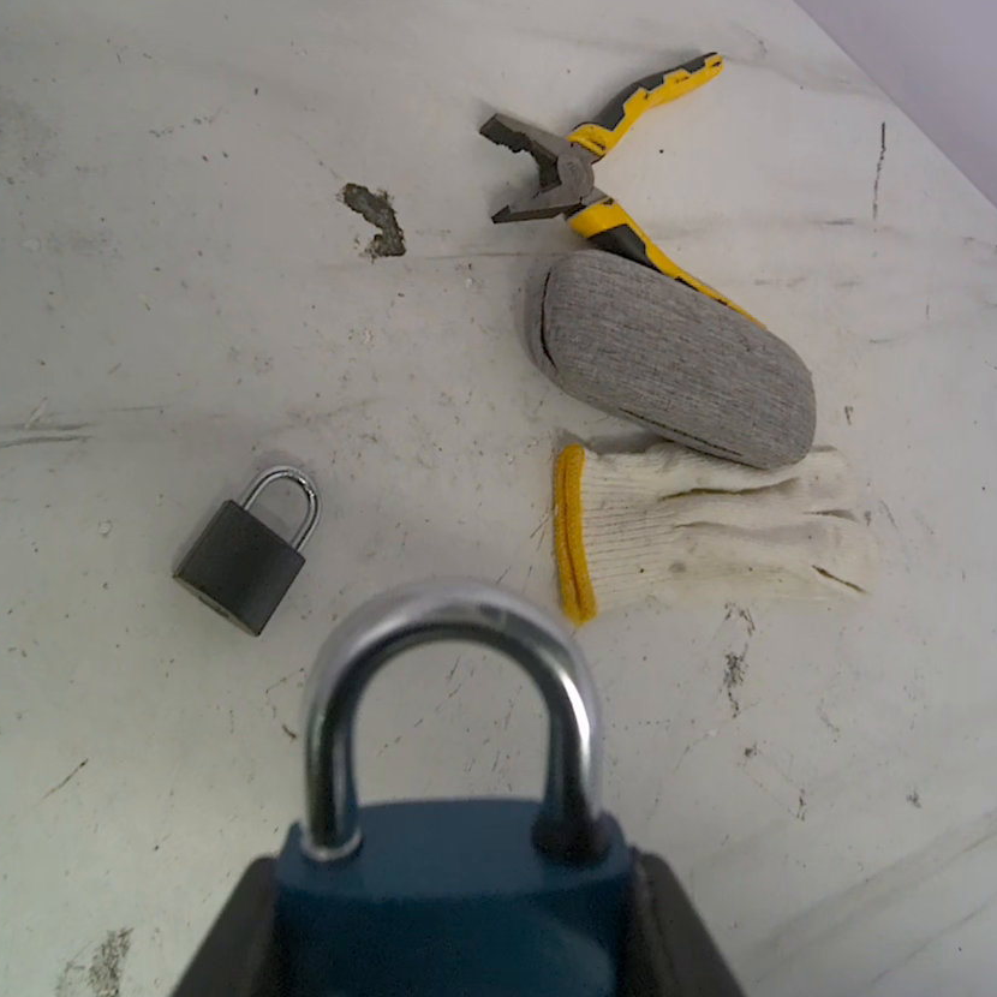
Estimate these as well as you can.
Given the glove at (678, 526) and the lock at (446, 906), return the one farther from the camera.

the glove

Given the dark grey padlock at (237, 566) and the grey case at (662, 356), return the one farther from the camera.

the grey case

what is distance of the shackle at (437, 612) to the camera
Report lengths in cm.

8.2 centimetres

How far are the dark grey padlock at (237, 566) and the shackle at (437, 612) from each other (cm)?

18.8 centimetres

